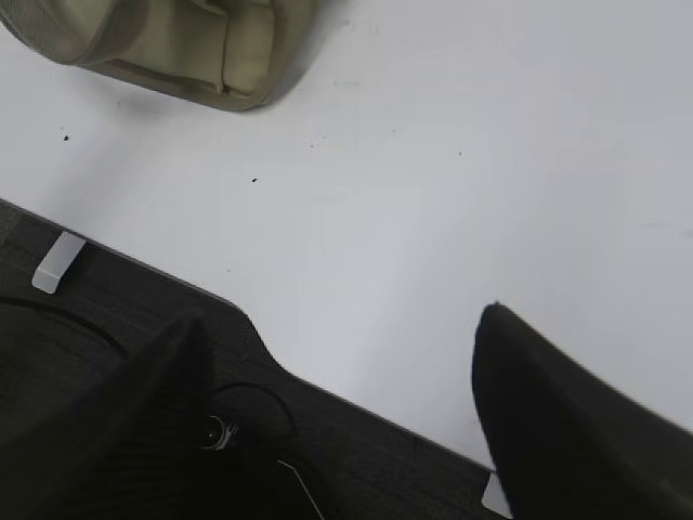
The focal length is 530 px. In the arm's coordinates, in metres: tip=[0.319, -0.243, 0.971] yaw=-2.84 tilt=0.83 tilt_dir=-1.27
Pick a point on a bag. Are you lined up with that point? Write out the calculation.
Bag: pixel (164, 55)
Where the gripper would land if lowered straight down: (338, 453)
Offset right in the picture ~ -0.116 m
Offset up in the picture ~ 0.235 m
Picture right, in the arm's axes = (cos(yaw), sin(yaw)) = (cos(-2.84), sin(-2.84)) = (-0.955, -0.297)
Picture up, in the arm's axes = (-sin(yaw), cos(yaw)) = (0.297, -0.955)
Move = offset right * picture right + offset up * picture up = -0.116 * (-0.955, -0.297) + 0.235 * (0.297, -0.955) = (0.181, -0.190) m
New position = tip + move = (0.319, -0.243) + (0.181, -0.190) = (0.500, -0.433) m
Distance to move = sqrt(0.181**2 + (-0.190)**2) = 0.262 m
Lined up (within 0.02 m)? 0.262 >= 0.02, so no
